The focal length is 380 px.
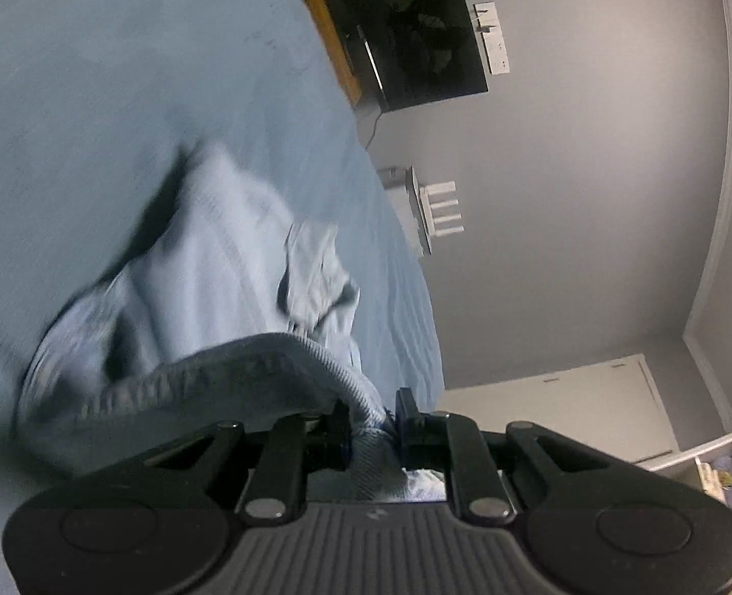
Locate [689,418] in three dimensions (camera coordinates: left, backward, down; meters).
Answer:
(-2.120, -1.706, 0.775)

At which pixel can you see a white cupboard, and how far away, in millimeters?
[572,405], 2139 millimeters

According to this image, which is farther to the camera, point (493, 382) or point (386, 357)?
point (493, 382)

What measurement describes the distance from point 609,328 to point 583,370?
36.1cm

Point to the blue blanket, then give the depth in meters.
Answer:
[87, 94], 0.171 meters

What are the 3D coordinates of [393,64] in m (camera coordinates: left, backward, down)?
(-0.098, -1.260, -0.900)

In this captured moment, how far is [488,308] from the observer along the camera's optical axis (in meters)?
2.086

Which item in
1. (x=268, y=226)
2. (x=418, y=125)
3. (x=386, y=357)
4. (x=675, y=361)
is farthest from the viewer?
(x=675, y=361)

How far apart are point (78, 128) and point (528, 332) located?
235.6cm

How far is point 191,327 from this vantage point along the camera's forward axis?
0.224 meters

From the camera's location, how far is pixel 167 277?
213mm

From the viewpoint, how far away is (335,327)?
551mm

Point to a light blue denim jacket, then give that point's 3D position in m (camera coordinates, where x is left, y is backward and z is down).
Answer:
(225,293), at (0.103, -0.265, -0.004)

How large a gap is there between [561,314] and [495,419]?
787 millimetres

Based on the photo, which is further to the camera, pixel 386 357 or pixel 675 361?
pixel 675 361

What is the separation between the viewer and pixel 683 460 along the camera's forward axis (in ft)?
4.003

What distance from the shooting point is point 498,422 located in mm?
2225

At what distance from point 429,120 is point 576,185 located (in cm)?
80.4

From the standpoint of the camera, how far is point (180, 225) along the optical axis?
235 mm

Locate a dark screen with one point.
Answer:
[408, 32]

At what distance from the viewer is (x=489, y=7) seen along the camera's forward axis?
1167 mm
